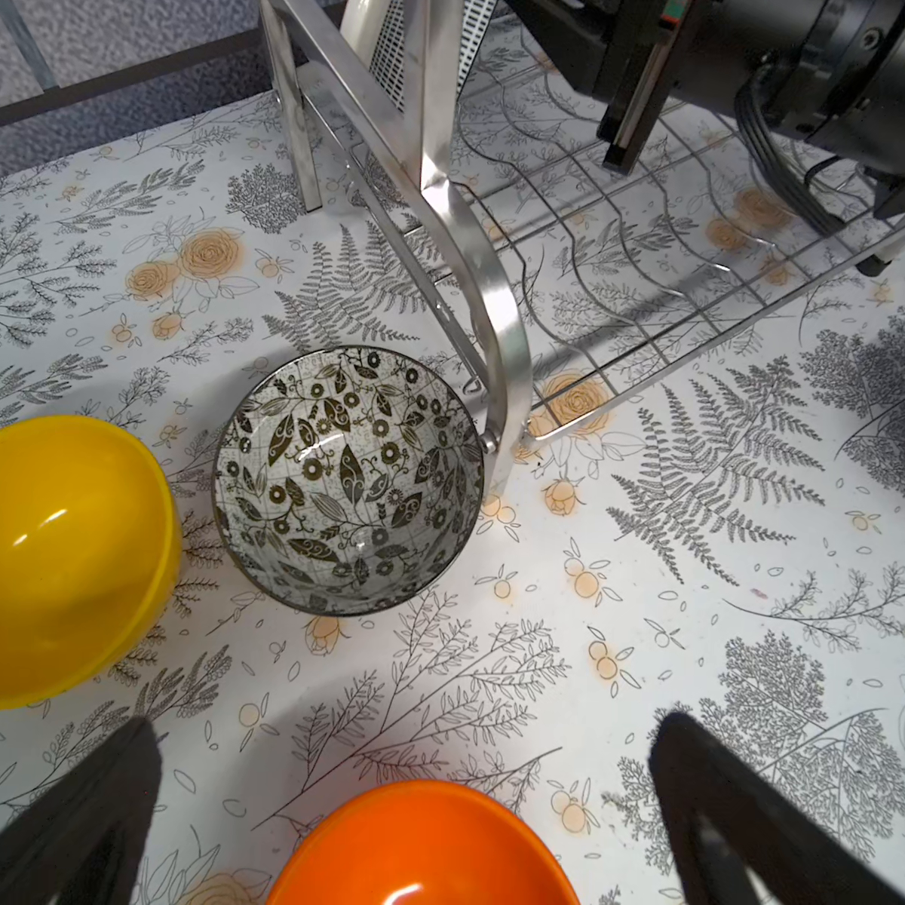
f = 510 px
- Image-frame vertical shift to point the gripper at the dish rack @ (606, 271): up
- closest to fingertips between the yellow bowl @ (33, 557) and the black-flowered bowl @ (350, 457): the black-flowered bowl
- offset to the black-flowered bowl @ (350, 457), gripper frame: left by 27 mm, down by 39 mm, forward by 180 mm
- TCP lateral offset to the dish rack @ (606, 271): right by 139 mm
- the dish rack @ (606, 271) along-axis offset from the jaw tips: 293 mm
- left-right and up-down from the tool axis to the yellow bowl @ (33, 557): left by 175 mm, down by 64 mm
